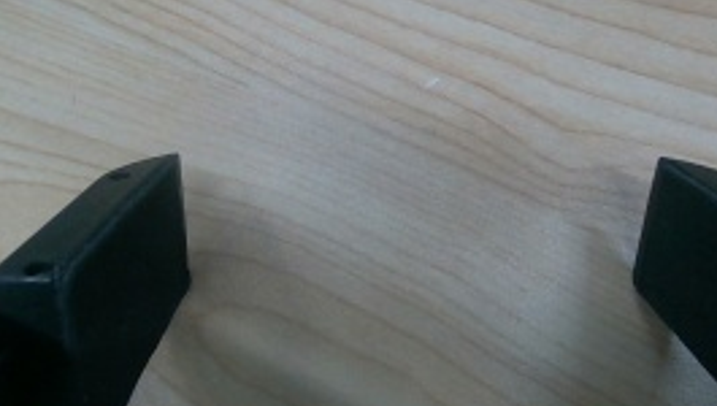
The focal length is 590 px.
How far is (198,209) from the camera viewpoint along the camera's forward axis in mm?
118

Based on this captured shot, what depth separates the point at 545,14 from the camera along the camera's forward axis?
134 millimetres

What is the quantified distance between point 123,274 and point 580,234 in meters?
0.084

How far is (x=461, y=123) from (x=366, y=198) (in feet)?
0.087

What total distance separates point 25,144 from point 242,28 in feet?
0.173

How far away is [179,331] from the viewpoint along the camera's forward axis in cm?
10.9

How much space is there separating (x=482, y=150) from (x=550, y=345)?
40mm

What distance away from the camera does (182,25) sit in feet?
0.437

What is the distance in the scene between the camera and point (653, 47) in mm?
131

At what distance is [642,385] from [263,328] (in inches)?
2.67

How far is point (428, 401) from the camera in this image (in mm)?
104

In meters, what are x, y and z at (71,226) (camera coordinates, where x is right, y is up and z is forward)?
(-0.035, -0.003, 0.071)

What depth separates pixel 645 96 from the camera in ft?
0.415

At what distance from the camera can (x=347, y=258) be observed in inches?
4.47

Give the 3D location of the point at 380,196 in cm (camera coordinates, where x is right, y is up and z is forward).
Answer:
(0.4, 0.1, 11.8)

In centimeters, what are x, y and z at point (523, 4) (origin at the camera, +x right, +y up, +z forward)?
(3.9, 4.7, 13.6)

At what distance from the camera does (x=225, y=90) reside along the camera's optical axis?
12.7cm

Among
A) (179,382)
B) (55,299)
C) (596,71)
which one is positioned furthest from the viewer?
(596,71)

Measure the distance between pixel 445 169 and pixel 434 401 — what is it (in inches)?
1.75

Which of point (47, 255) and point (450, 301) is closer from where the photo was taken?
point (47, 255)

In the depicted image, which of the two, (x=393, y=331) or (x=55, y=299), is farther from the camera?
(x=393, y=331)

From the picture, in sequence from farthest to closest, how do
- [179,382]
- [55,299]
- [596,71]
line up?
[596,71], [179,382], [55,299]
